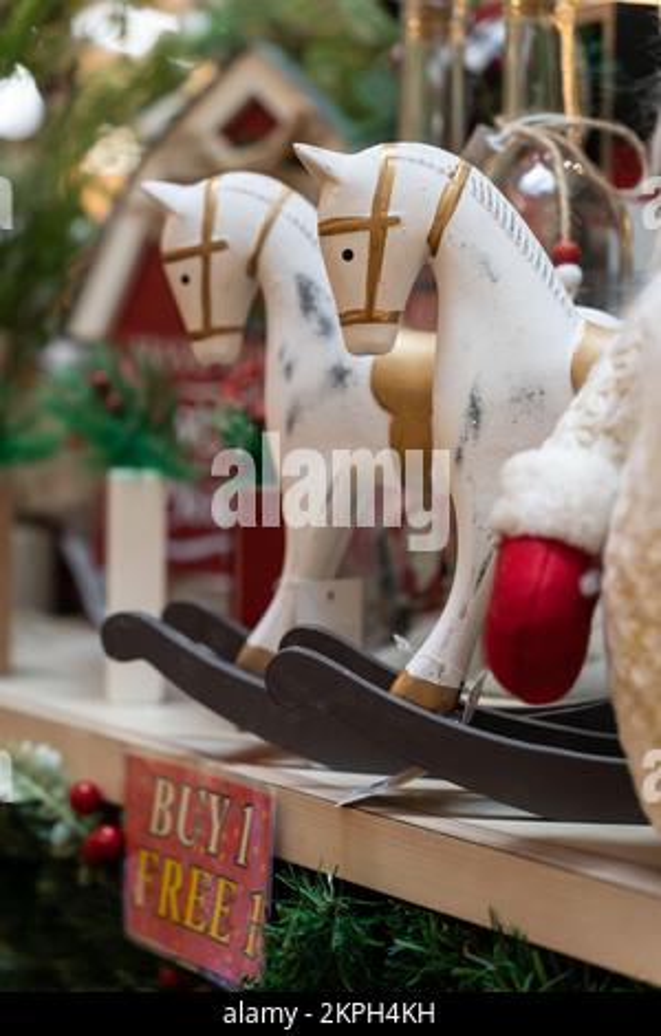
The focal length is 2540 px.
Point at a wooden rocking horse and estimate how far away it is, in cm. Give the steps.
Location: (481, 428)
Edges: (428, 150), (501, 799)
Apparent size = √((501 − 428)² + (799 − 150)²) = 653 px
True size ≈ 25.0 cm
Depth = focal length × true size ÷ apparent size = 2540 × 25.0 ÷ 653 = 97.2 cm
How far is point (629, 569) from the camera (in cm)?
84.8
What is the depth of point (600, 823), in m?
0.94
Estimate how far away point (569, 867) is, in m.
0.90
